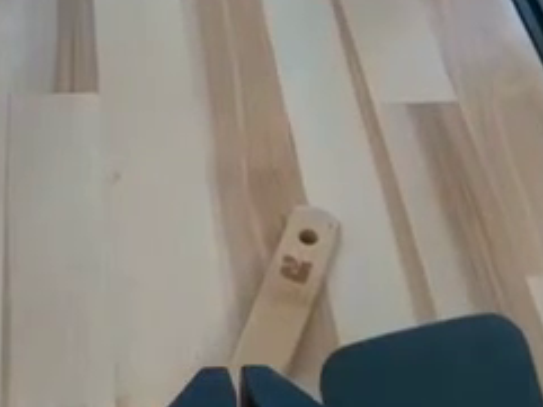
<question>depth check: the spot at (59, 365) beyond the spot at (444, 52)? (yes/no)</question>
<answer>no</answer>
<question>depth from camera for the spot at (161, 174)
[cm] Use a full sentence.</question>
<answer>The camera sees the spot at (161, 174) at a depth of 33.0 cm.</answer>
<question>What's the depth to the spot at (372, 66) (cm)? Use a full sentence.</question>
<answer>The depth of the spot at (372, 66) is 39.2 cm.</answer>
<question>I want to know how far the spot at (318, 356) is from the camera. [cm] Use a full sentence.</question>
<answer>From the lens, the spot at (318, 356) is about 29.0 cm away.</answer>
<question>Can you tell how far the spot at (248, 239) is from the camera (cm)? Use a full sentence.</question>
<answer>The depth of the spot at (248, 239) is 31.7 cm.</answer>
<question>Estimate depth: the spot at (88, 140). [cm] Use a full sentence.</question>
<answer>Relative to the camera, the spot at (88, 140) sits at a depth of 33.5 cm.</answer>
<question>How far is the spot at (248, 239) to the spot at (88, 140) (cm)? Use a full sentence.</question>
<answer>The estimated distance from the spot at (88, 140) to the spot at (248, 239) is 8.9 cm.</answer>
